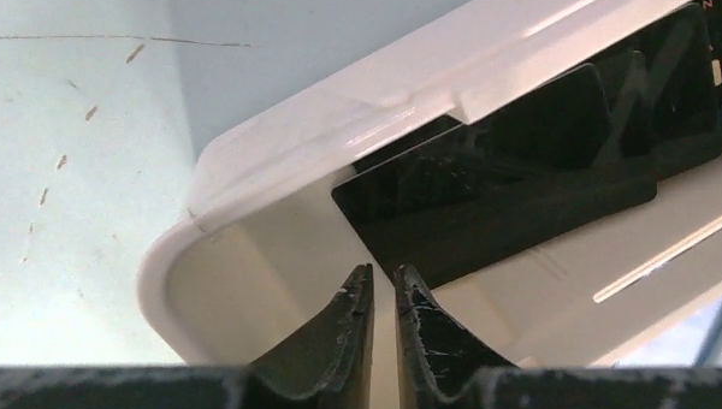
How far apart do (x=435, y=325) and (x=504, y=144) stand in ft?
0.251

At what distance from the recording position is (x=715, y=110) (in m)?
0.157

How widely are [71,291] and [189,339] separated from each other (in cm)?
7.5

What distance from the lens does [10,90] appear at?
130 mm

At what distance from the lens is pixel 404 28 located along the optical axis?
15.0 centimetres

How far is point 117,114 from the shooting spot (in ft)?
0.456

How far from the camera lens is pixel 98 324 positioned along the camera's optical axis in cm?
16.2

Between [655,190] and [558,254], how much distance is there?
0.125ft

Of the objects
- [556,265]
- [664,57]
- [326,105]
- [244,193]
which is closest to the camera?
[244,193]

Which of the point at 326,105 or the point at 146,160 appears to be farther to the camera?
the point at 146,160

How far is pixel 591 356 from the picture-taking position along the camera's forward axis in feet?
0.462

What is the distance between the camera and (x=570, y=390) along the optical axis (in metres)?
0.033

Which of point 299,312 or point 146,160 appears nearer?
point 146,160

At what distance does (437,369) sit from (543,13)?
0.249ft

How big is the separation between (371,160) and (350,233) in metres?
0.028

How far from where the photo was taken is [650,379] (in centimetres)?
3.3

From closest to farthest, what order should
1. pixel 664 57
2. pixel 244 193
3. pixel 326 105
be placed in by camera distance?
pixel 244 193 → pixel 326 105 → pixel 664 57

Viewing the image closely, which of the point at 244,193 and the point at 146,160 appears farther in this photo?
the point at 146,160

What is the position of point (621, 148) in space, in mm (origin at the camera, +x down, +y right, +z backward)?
(-18, 82, -158)

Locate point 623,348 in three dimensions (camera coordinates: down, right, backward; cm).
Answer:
(4.0, 7.4, -14.0)

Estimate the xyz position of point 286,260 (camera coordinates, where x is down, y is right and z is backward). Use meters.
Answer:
(0.018, -0.024, -0.169)

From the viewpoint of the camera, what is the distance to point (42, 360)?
16.2cm

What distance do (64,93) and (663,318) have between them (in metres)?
0.171
